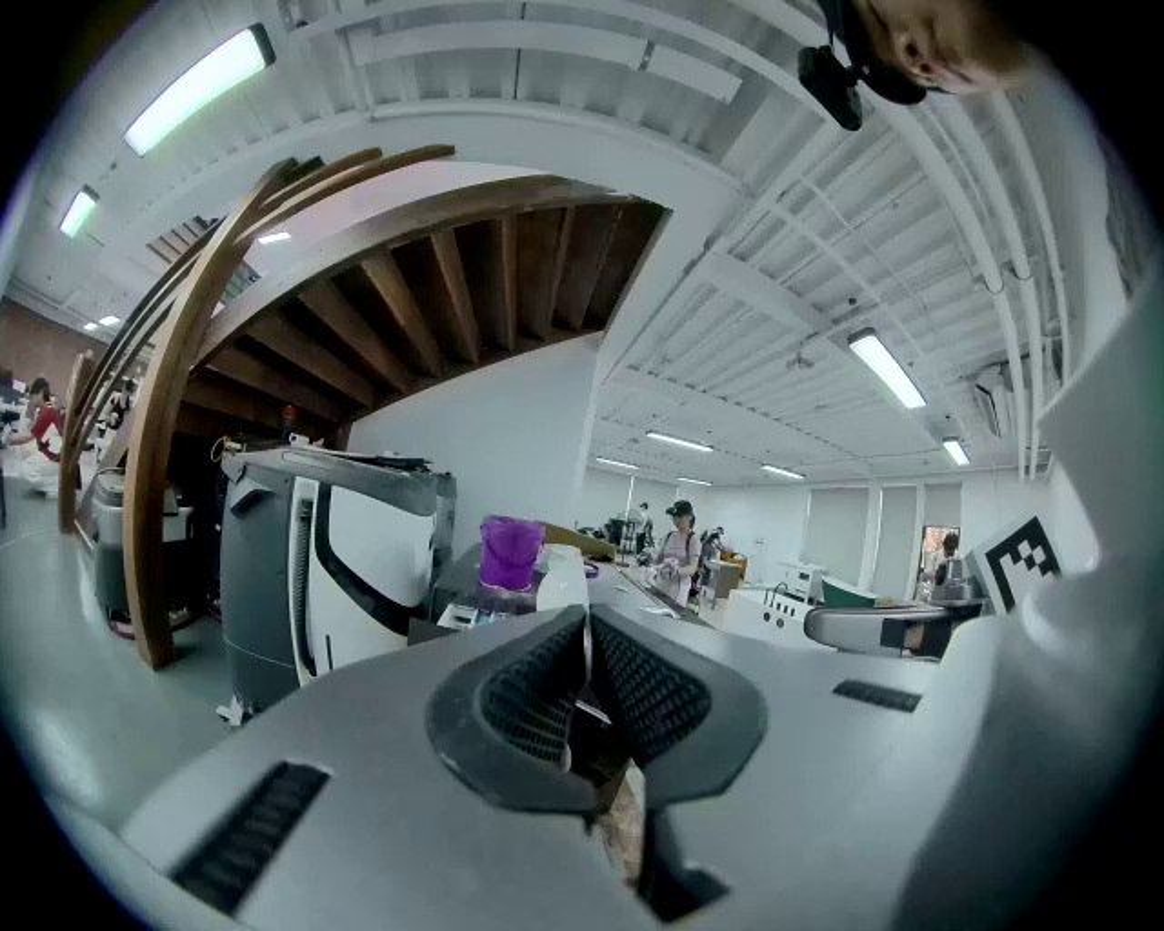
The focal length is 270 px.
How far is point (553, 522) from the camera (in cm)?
207.6
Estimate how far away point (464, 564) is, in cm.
73.7
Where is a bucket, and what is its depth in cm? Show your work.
Pixel: (511, 540)
Edge pixels: (482, 549), (536, 558)
Size in the image = √((536 − 482)² + (558 − 549)²) = 55 px
Actual size ≈ 13.4 cm
Distance = focal length × actual size / size in the image = 270 × 13.4 / 55 = 65.8 cm
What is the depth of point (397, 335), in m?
1.242
